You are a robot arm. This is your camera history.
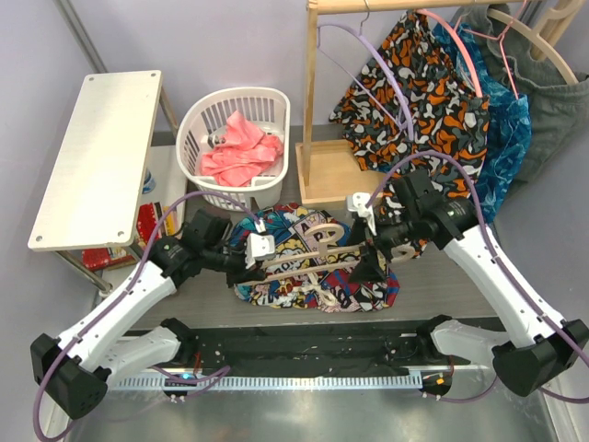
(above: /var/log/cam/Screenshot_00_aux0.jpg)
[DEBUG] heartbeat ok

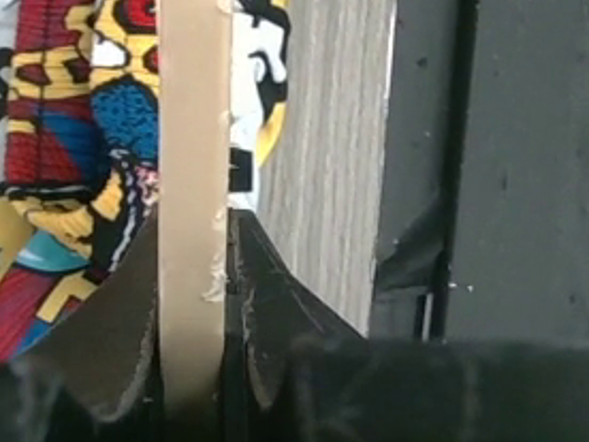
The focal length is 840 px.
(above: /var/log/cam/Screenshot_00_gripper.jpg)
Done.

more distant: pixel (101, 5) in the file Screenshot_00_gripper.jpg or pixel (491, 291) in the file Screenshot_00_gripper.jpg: Pixel (491, 291) in the file Screenshot_00_gripper.jpg
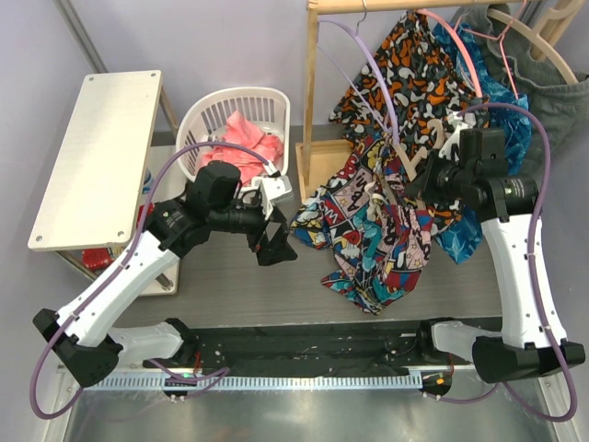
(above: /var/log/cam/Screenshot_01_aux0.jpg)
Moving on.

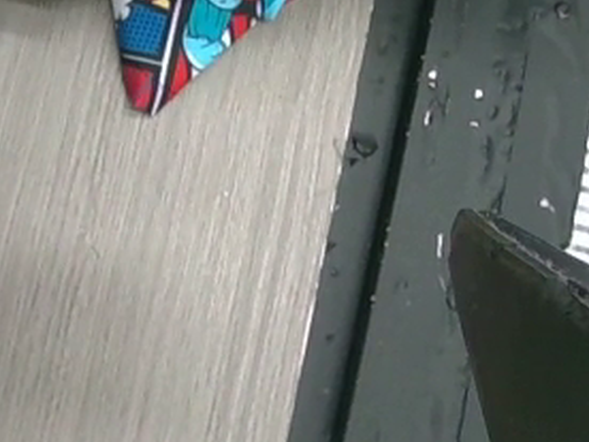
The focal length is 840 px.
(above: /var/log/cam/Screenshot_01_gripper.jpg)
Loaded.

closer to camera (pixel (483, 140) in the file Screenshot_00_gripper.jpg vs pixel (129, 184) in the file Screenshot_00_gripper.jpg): Pixel (129, 184) in the file Screenshot_00_gripper.jpg
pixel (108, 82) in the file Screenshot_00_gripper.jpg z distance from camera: 26.0 cm
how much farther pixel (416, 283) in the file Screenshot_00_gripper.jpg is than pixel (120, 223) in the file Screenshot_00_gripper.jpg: 10.2 cm
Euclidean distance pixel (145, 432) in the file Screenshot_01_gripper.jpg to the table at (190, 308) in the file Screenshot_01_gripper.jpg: 6.3 cm
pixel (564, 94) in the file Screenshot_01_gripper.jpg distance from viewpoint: 48.8 cm
